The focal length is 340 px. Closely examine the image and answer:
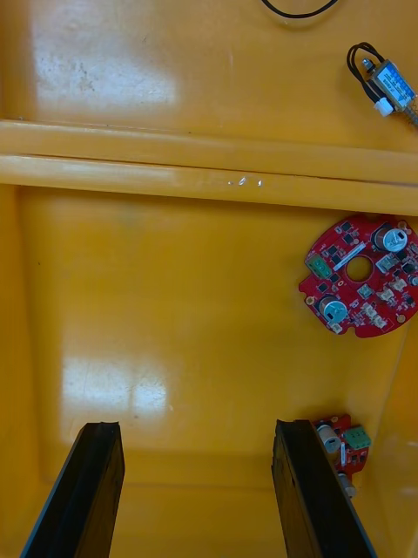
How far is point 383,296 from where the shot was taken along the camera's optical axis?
249 millimetres

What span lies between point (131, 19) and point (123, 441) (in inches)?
12.52

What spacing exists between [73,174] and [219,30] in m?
0.132

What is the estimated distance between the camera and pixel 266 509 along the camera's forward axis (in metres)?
0.307

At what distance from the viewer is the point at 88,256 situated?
9.91 inches

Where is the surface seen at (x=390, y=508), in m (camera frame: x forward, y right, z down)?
(0.293, 0.165, 0.206)

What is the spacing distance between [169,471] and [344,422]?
0.163 metres

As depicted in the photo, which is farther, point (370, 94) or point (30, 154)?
point (370, 94)

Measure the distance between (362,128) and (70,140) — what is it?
186 millimetres

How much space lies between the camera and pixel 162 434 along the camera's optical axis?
0.300m

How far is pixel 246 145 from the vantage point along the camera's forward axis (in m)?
0.171

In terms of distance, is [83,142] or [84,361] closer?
[83,142]

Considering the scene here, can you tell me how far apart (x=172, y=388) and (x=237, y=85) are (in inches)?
9.16

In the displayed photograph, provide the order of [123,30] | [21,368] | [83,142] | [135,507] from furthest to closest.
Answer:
[135,507]
[21,368]
[123,30]
[83,142]

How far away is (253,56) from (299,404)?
0.268 meters

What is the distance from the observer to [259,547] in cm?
28.1

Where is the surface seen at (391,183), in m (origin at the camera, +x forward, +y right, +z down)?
(0.177, 0.100, -0.045)

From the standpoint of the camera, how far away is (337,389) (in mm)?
289

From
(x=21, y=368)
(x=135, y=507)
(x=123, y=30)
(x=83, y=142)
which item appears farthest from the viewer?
(x=135, y=507)

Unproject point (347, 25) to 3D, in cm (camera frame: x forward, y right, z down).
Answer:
(21.1, 9.1, -15.3)

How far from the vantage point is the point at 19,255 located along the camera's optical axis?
247 millimetres

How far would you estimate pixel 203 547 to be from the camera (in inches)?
10.97
